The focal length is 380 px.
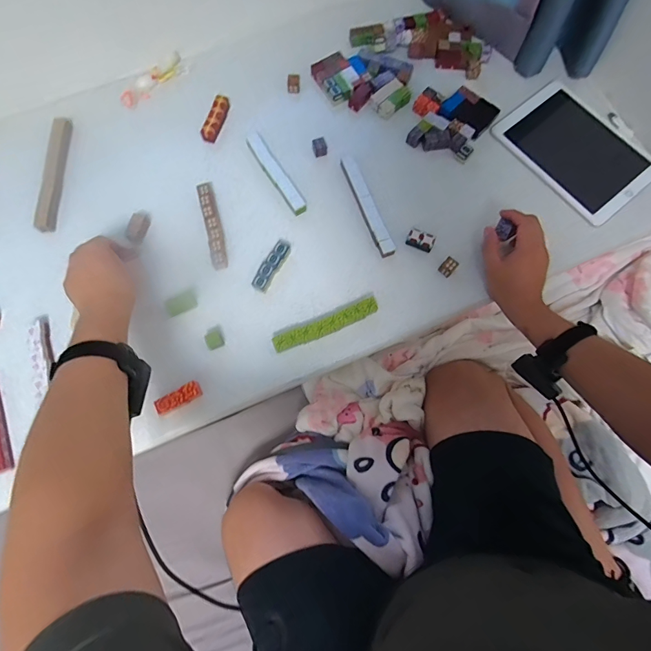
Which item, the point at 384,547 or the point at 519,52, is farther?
the point at 519,52

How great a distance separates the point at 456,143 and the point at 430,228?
6.40 inches

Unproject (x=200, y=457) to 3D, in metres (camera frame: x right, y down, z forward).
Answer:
(-0.242, 0.256, 0.737)

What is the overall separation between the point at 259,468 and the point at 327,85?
703 mm

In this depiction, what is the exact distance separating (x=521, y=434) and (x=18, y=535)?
2.100 feet

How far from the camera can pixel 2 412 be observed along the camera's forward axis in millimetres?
551

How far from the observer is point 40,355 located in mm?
553

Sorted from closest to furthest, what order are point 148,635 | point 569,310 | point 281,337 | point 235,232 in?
1. point 148,635
2. point 281,337
3. point 235,232
4. point 569,310

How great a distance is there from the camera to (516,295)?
529mm

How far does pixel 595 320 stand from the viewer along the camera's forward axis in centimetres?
82.8

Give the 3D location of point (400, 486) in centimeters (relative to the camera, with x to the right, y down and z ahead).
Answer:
(13.1, 28.3, 66.8)

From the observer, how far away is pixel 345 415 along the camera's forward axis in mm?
724

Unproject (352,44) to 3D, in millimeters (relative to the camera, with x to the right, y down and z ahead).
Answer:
(53, -540, 729)

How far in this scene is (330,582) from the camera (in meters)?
0.583

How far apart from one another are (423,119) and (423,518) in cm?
68.0

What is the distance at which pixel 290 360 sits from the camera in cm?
56.5

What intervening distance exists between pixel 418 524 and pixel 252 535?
0.882ft

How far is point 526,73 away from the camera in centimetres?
72.1

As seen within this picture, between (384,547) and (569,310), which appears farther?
(569,310)

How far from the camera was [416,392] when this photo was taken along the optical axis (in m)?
0.718

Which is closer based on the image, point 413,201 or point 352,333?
point 352,333

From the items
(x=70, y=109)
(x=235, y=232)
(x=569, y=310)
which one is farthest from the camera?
(x=569, y=310)

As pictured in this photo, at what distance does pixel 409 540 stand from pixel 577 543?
235mm
